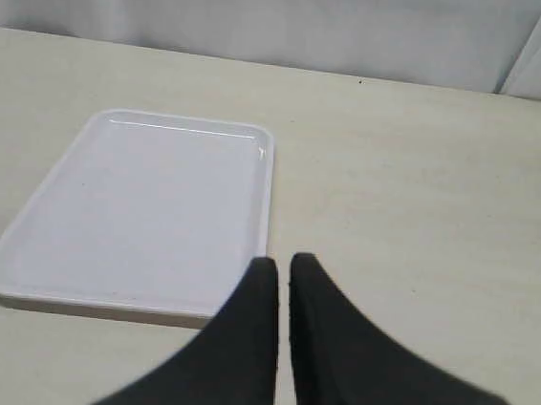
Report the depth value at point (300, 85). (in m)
I'd say 0.619 meters.
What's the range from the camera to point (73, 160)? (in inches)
The camera is 17.2 inches from point (73, 160).
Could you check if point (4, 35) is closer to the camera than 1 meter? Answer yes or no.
Yes.
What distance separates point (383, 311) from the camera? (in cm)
I'd estimate 33.9 centimeters.
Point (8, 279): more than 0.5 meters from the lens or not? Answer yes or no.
No.
